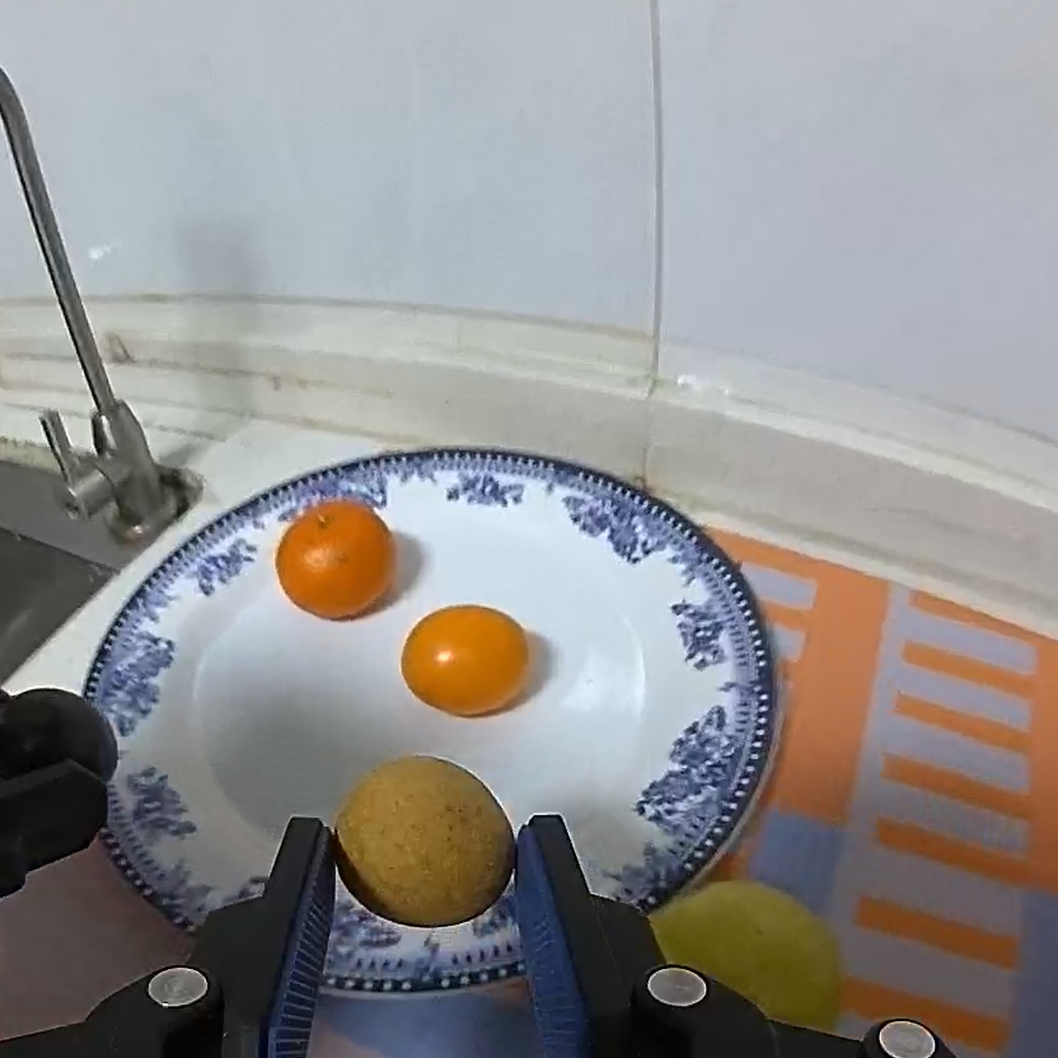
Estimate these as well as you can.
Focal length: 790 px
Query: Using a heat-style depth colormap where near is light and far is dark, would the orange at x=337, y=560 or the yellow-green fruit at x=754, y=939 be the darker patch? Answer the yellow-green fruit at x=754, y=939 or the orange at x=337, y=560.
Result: the orange
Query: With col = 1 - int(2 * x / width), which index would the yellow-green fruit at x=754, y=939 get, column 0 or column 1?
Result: column 0
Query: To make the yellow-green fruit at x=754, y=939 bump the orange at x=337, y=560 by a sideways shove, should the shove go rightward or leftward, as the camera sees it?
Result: leftward
